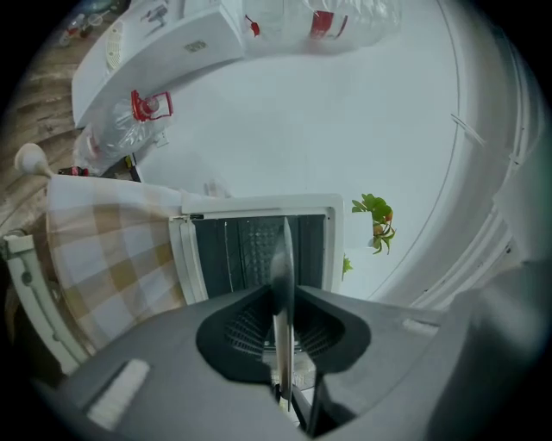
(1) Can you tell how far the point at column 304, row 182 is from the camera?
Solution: 605 mm
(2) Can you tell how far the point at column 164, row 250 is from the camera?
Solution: 156 mm
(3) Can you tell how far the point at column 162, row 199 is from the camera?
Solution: 155 mm
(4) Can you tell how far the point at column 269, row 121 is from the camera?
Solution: 454 mm
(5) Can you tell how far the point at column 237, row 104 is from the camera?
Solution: 411 mm
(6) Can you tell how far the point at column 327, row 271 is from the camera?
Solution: 181 mm
